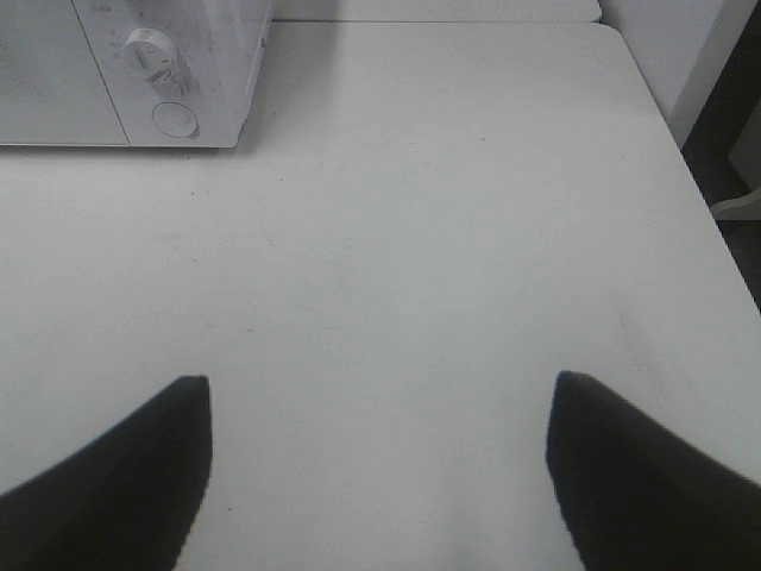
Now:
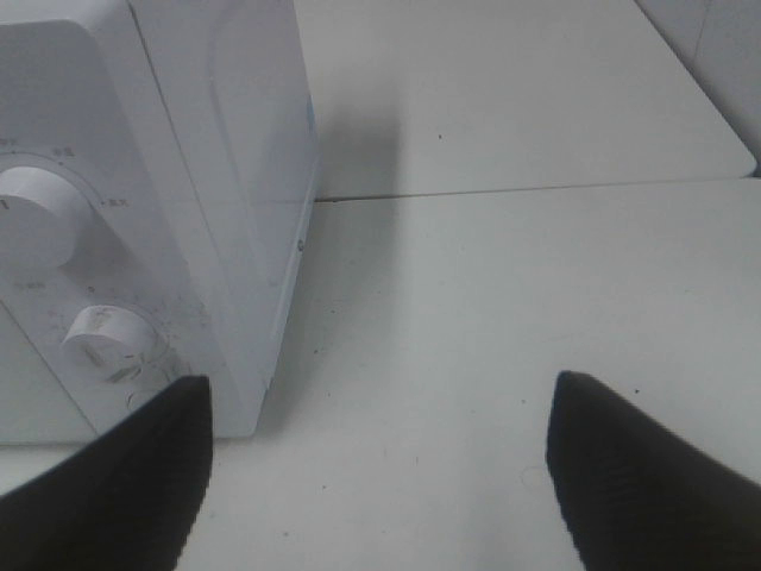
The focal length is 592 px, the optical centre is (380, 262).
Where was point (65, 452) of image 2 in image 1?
[102, 159]
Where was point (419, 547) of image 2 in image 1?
[340, 208]
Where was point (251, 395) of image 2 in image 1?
[234, 120]
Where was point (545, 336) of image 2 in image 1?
[433, 110]
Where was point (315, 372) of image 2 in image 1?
[275, 124]
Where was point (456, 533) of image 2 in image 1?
[363, 202]
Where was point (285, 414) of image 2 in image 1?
[255, 145]
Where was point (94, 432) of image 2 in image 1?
[126, 140]
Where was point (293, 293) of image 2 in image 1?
[257, 79]
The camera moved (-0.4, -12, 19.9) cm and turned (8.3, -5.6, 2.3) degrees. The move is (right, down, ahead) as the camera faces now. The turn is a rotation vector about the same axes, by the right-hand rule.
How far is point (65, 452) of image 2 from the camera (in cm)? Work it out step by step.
Match in image 1: (102, 159)
Lens distortion: small
Without the rotation = (102, 159) rotated by (-8.3, 5.6, -2.3) degrees = (171, 258)
Shift in y = 258 - 452 = -194 px
Pixels from centre = 258 - 262 = -4 px
Depth = (focal length * move down - pixels from centre * move ahead) / shift = (592 * (-12) - (-4) * 19.9) / (-194) = (-7104 - (-79.6)) / (-194) = -7024.4 / (-194) = 36.2 cm
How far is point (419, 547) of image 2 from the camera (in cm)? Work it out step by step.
Match in image 1: (340, 208)
Lens distortion: small
Without the rotation = (340, 208) rotated by (-8.3, 5.6, -2.3) degrees = (398, 294)
Shift in y = 294 - 547 = -253 px
Pixels from centre = 294 - 262 = 32 px
Depth = (focal length * move down - pixels from centre * move ahead) / shift = (592 * (-12) - 32 * 19.9) / (-253) = (-7104 - 636.8) / (-253) = -7740.8 / (-253) = 30.6 cm
